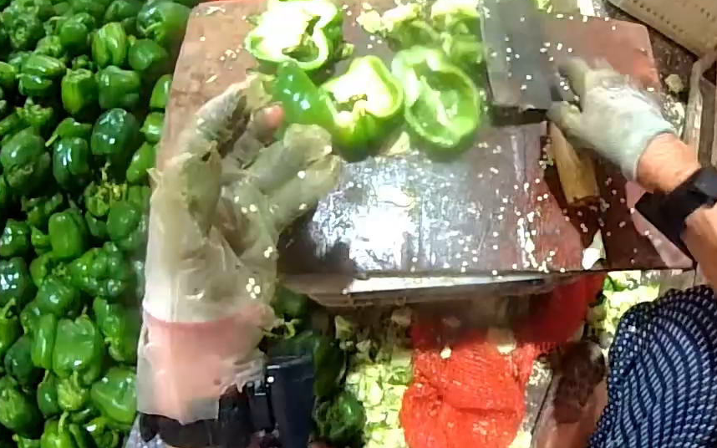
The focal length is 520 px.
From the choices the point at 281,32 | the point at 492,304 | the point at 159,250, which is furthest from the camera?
the point at 492,304

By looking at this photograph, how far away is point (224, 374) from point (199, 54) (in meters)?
0.367

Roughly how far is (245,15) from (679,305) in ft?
1.682

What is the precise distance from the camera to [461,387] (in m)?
0.615

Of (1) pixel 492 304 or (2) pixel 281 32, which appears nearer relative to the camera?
(2) pixel 281 32

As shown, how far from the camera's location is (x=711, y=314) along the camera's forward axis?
33.0 centimetres

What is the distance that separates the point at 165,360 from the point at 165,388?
16 millimetres

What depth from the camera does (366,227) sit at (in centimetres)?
45.1

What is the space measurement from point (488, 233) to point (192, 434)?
303 mm

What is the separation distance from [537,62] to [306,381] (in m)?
0.373

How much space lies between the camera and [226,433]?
0.877 feet

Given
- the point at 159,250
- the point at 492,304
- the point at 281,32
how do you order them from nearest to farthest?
the point at 159,250 < the point at 281,32 < the point at 492,304

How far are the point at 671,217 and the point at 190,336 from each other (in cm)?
31.6

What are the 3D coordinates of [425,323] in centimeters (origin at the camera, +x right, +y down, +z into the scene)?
(8.7, 13.3, 67.4)

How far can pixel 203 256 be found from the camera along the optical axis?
0.819 ft

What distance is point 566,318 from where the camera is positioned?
2.221ft

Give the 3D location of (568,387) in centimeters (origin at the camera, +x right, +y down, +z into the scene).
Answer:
(28.9, 23.4, 65.9)

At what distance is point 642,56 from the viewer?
497mm

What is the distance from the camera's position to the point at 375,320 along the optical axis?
2.335 ft

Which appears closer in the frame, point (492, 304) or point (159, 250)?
point (159, 250)

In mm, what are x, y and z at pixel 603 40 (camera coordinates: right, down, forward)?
(265, -211, 502)

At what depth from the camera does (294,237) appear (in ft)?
1.497
